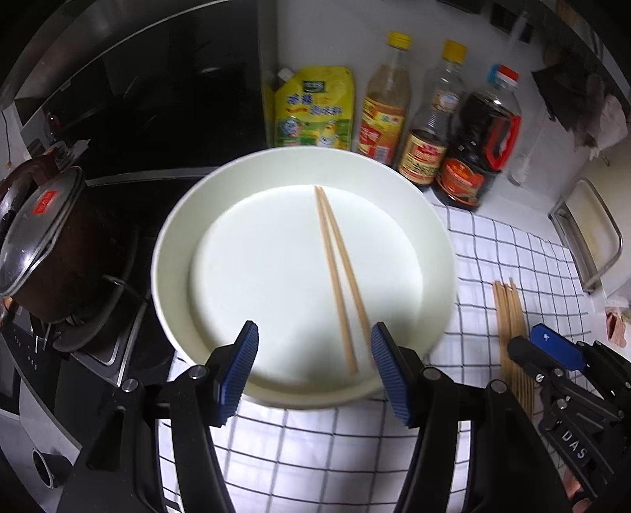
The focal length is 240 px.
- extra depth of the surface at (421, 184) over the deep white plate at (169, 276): 14 cm
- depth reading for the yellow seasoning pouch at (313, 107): 32 cm
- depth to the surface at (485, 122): 22 cm
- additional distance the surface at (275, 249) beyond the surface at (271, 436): 8 cm
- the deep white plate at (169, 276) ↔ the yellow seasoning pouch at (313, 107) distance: 32 cm
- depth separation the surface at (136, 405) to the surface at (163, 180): 33 cm
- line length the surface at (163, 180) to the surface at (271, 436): 45 cm
